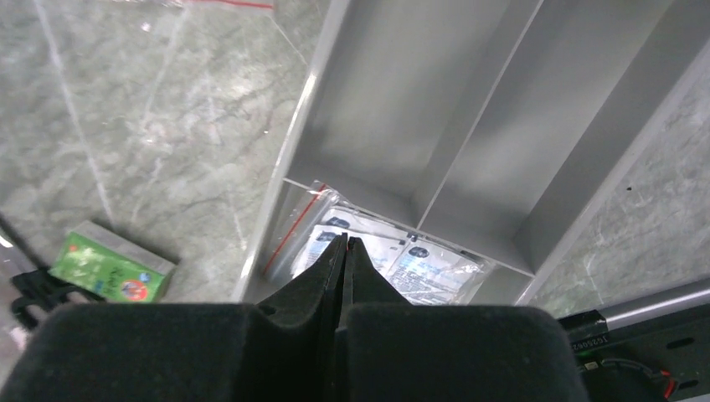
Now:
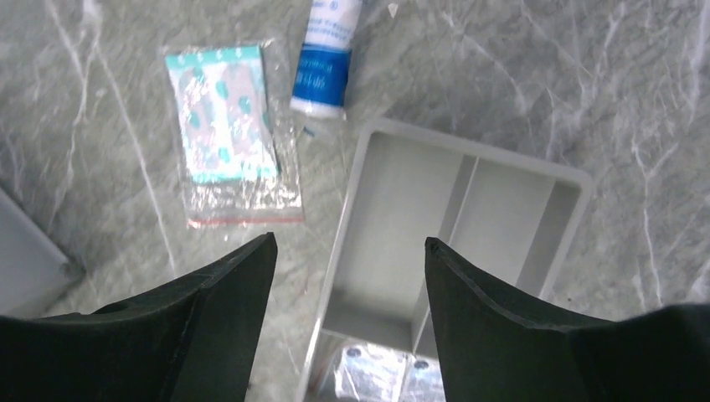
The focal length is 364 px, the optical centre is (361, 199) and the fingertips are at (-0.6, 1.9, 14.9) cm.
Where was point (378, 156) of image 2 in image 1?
out of view
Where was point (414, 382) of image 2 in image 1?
[402, 271]
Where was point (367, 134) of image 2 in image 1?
out of view
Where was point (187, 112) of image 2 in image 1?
out of view
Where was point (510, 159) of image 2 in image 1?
out of view
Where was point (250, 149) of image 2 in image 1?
out of view
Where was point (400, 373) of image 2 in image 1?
[390, 258]
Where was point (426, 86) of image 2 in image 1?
out of view
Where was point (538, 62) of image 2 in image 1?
out of view
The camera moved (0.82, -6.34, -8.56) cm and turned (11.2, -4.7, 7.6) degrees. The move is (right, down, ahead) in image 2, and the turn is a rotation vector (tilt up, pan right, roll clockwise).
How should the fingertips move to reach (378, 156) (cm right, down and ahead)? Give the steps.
Match in image 1: out of view, so can't triangulate
Estimated depth ≈ 25.4 cm
Right of the camera = (x − centre x) × depth / focal length = (378 − 361) × 25.4 / 364 = 1.2 cm
Down from the camera = (y − centre y) × depth / focal length = (156 − 199) × 25.4 / 364 = -3.0 cm
Offset = (right, down, depth) − fingertips = (1.2, -3.0, 25.4) − (-0.6, 1.9, 14.9) = (1.8, -4.9, 10.5) cm
Would the fingertips close on that exact spot? no
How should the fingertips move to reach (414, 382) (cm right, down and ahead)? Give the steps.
Match in image 1: (402, 271)
Lens distortion: small
Without the rotation = (402, 271) rotated by (-11.2, 4.7, -7.6) degrees = (451, 342)
Parallax in y = 342 − 382 = -40 px
Pixels from centre = 342 − 199 = 143 px
Depth = (focal length × move down − pixels from centre × move ahead) / parallax = (364 × (-6.34) − 143 × (-8.56)) / (-40) = (-2307.76 − (-1224.08)) / (-40) = -1083.68 / (-40) = 27.1 cm
Right of the camera = (x − centre x) × depth / focal length = (414 − 361) × 27.1 / 364 = 3.9 cm
Down from the camera = (y − centre y) × depth / focal length = (382 − 199) × 27.1 / 364 = 13.6 cm
Offset = (right, down, depth) − fingertips = (3.9, 13.6, 27.1) − (-0.6, 1.9, 14.9) = (4.5, 11.7, 12.2) cm
Would the fingertips close on that exact spot? no
